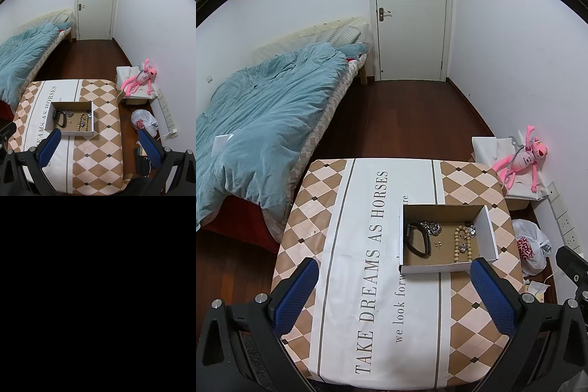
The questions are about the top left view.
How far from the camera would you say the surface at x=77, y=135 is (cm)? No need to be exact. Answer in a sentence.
The camera is separated from the surface at x=77, y=135 by 33 cm.

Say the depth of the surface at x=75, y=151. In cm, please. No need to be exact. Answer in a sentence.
Seen from the camera, the surface at x=75, y=151 lies at a depth of 30 cm.

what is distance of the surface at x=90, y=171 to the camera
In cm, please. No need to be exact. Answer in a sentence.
From the lens, the surface at x=90, y=171 is about 26 cm away.

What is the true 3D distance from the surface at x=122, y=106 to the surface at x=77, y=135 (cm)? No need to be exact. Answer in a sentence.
The actual distance between the surface at x=122, y=106 and the surface at x=77, y=135 is close to 70 cm.

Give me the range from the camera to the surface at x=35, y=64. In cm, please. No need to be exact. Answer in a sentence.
The estimated depth of the surface at x=35, y=64 from the camera is 63 cm.

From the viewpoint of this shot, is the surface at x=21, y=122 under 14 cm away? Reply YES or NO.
NO.

